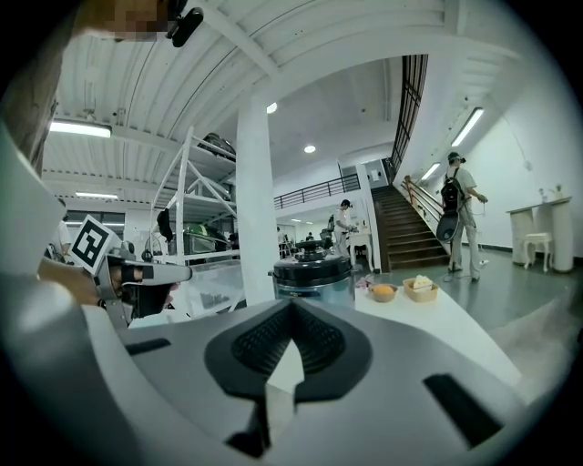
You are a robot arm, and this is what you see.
The surface at x=372, y=253 has a depth from the camera of 243 cm.
As the crow flies, the surface at x=322, y=145 to the surface at x=403, y=208 is 499 cm.
The surface at x=317, y=111 sits deeper in the scene than the surface at x=409, y=219, by 136 cm.
From the camera's viewpoint, the closer of the surface at x=403, y=208 and the surface at x=322, y=145 is the surface at x=403, y=208.
A string stretched from the surface at x=317, y=111 to the surface at x=247, y=220 would measure 583 cm.
